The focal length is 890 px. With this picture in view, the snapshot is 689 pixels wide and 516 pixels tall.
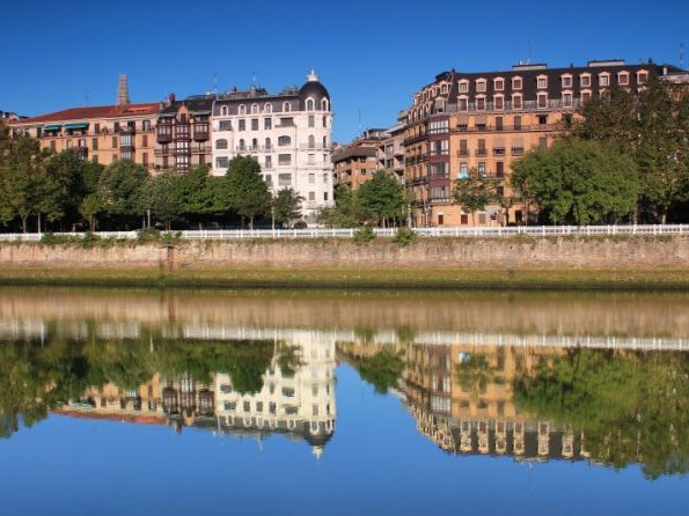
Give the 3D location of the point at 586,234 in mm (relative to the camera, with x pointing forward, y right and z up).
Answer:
(70168, 19215, 1884)

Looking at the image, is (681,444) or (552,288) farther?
(552,288)

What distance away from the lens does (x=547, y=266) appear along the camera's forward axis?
69.6 m

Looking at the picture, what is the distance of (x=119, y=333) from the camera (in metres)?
45.5

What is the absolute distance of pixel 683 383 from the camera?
32635 millimetres

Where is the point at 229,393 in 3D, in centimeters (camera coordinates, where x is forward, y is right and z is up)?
(3253, -419, -498)

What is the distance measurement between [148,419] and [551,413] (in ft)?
43.6

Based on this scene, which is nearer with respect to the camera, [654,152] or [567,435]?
[567,435]

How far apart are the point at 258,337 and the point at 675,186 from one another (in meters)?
45.6

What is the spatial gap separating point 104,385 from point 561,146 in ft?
169

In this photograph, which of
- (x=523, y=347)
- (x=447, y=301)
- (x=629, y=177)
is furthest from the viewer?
(x=629, y=177)

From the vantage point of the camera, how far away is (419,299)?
6062 centimetres

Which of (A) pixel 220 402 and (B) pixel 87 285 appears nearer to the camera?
(A) pixel 220 402

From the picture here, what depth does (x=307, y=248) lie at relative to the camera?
246 feet

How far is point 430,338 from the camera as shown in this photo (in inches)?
1701

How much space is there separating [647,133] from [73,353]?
183ft

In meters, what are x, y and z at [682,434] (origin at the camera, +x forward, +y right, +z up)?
(26.03, 9.97, -5.21)

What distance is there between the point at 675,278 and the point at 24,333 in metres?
46.1

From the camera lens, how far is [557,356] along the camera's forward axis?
124 feet

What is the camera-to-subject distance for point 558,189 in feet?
239

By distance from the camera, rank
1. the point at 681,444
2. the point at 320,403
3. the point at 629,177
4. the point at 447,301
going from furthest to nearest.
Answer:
the point at 629,177
the point at 447,301
the point at 320,403
the point at 681,444

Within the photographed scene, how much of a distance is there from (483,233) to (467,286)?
6.45 m

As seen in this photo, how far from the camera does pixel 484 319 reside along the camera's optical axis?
49.0 m
